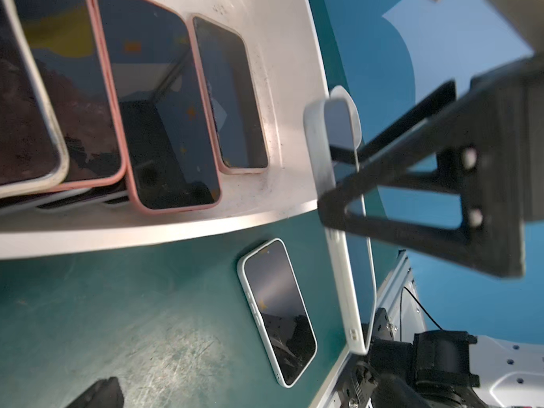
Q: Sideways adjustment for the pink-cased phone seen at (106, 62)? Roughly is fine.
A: 9cm left, more or less.
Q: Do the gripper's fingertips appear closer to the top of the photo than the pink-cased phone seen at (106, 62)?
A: No.
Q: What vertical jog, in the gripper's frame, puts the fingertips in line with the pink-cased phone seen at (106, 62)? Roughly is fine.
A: It's 10cm up in the gripper's frame.
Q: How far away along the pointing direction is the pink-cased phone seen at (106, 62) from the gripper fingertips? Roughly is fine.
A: Looks like 13cm.
